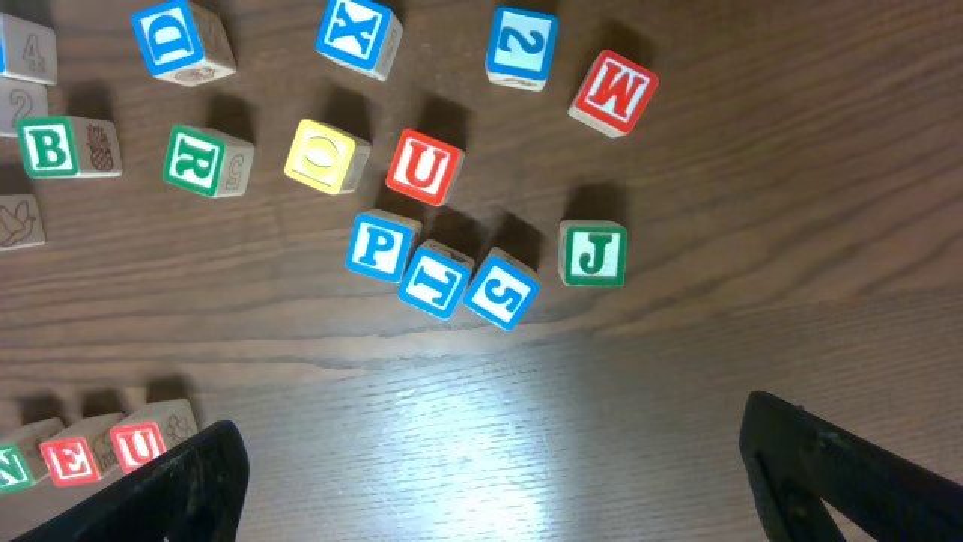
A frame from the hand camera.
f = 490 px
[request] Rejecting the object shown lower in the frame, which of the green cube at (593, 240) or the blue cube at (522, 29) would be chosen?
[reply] the blue cube
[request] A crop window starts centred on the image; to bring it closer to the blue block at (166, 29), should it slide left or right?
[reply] left
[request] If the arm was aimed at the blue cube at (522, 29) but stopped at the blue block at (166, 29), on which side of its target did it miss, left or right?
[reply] left
